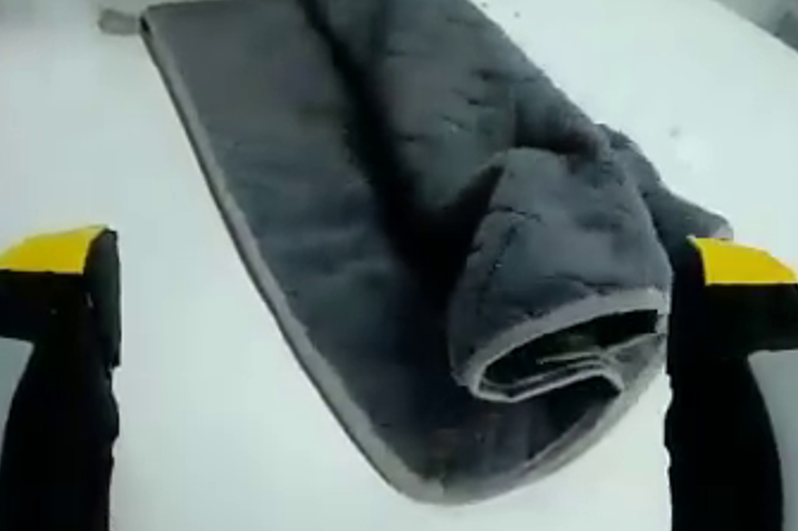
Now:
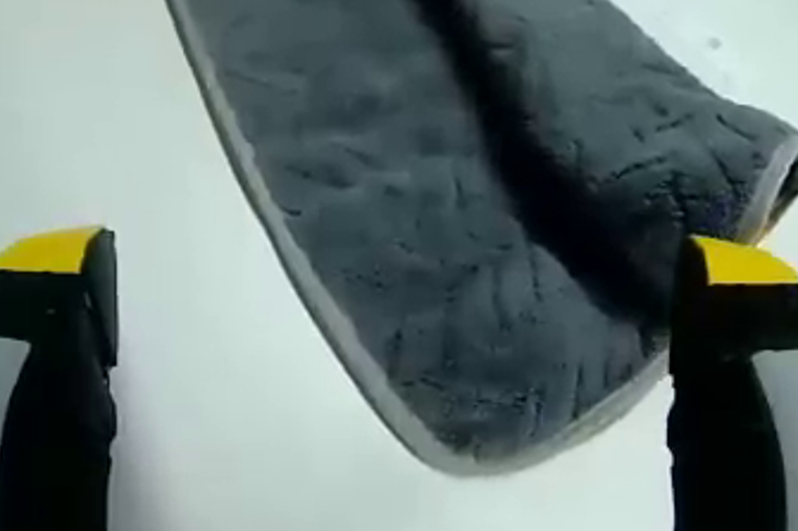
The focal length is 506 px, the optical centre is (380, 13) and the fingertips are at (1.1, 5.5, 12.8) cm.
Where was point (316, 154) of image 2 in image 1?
[310, 245]
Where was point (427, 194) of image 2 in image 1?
[402, 276]
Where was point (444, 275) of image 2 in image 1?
[416, 339]
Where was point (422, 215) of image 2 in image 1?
[398, 293]
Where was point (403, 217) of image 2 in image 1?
[382, 295]
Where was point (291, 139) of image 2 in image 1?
[290, 231]
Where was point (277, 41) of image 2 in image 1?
[277, 151]
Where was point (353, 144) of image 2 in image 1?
[341, 236]
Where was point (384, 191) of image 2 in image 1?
[367, 274]
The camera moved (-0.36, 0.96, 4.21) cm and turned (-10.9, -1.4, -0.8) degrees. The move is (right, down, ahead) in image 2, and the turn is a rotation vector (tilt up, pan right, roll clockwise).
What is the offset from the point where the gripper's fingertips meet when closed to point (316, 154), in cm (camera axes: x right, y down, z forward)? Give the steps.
In image 1: (310, 245)
Lens distortion: too large to triangulate
Estimated depth ≈ 17.6 cm
Right of the camera ≈ -2.3 cm
Down from the camera ≈ 5.1 cm
Offset = (right, down, depth) - fingertips = (-2.3, 5.1, 17.6) - (1.1, 5.5, 12.8) = (-3.4, -0.4, 4.8) cm
Between the fingers? no
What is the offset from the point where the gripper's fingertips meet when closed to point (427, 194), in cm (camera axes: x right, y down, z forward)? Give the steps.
In image 1: (402, 276)
Lens distortion: too large to triangulate
Estimated depth ≈ 17.0 cm
Right of the camera ≈ 1.7 cm
Down from the camera ≈ 6.4 cm
Offset = (right, down, depth) - fingertips = (1.7, 6.4, 17.0) - (1.1, 5.5, 12.8) = (0.6, 0.9, 4.2) cm
Between the fingers? no
